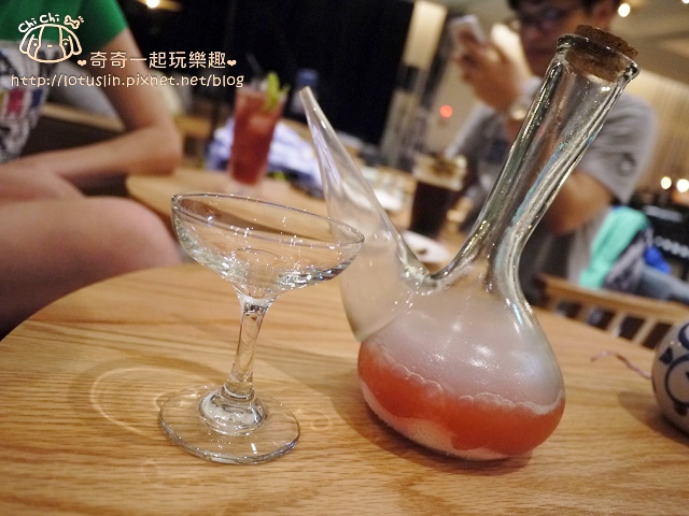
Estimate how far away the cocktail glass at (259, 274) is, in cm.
28.0
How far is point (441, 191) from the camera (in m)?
0.971
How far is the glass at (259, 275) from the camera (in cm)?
28.0
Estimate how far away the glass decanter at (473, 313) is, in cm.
29.7
